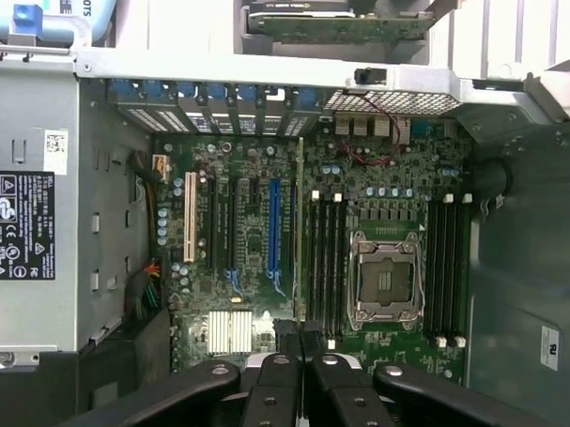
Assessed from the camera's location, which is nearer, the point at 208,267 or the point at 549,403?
the point at 549,403

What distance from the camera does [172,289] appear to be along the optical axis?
1.196 feet

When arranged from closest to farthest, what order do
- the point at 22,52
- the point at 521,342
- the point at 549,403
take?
the point at 22,52 → the point at 549,403 → the point at 521,342

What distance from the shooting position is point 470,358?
1.250 ft

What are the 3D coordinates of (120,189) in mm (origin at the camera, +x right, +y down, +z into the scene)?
(-129, -19, 289)

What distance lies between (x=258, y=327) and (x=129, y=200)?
0.18m

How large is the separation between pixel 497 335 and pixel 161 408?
35.1 cm

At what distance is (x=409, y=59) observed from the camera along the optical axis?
39.3 centimetres

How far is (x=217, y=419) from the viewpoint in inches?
3.68

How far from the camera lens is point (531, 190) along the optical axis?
0.30 metres

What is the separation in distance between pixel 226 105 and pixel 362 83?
94 millimetres

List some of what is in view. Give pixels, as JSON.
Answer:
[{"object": "ram", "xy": [300, 231]}]

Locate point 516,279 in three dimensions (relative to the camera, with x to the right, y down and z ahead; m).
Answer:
(0.200, 0.057, 0.317)

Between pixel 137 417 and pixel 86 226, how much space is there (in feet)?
0.60

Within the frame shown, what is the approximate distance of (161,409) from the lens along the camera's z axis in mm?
80

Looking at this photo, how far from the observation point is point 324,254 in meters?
0.38

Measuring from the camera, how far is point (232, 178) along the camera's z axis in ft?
1.20

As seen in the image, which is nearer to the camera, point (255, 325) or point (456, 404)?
point (456, 404)
